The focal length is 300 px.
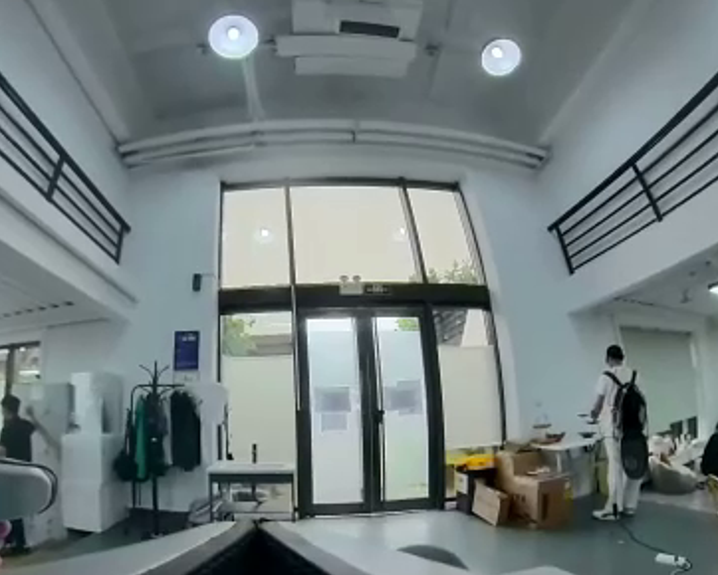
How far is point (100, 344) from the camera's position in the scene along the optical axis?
7.809 ft

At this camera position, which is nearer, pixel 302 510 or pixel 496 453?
pixel 302 510

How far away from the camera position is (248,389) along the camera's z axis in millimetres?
2861

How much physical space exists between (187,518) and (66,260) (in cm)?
261.6

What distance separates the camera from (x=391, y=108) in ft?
14.067

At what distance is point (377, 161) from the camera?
13.308 ft

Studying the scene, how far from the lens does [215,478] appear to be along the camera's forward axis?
1.710 meters

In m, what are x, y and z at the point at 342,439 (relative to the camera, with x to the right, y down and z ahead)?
(-0.115, 1.606, 2.970)

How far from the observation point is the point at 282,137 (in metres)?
3.565

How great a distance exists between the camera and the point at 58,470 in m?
1.450

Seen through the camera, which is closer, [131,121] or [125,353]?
[125,353]

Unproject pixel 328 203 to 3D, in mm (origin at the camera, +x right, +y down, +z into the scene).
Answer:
(-363, -1091, 3969)

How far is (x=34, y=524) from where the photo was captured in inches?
41.50

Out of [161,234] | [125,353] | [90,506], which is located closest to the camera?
[90,506]

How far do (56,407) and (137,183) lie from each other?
116.74 inches

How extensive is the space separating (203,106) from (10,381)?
4579 millimetres

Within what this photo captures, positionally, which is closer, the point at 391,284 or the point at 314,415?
the point at 314,415

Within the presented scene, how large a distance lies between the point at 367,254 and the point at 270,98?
8.121ft

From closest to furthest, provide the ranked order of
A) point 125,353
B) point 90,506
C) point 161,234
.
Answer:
point 90,506
point 125,353
point 161,234

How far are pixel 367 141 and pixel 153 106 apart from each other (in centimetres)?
290.8

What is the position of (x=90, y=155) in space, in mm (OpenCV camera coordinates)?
(-2668, -1642, 2381)

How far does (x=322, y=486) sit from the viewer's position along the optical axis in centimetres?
273.0

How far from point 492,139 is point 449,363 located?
3.086 meters
